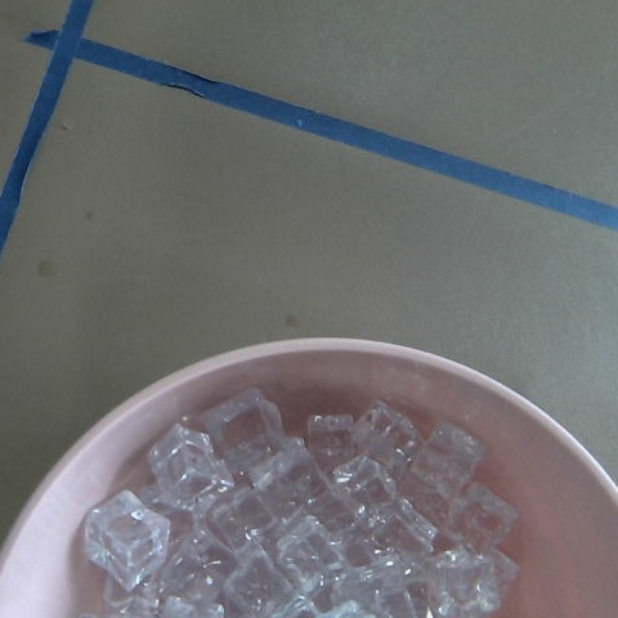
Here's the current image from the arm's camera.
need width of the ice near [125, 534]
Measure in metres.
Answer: I'd put it at 0.032 metres.
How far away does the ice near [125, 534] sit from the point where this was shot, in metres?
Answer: The ice near [125, 534] sits about 0.218 metres away.
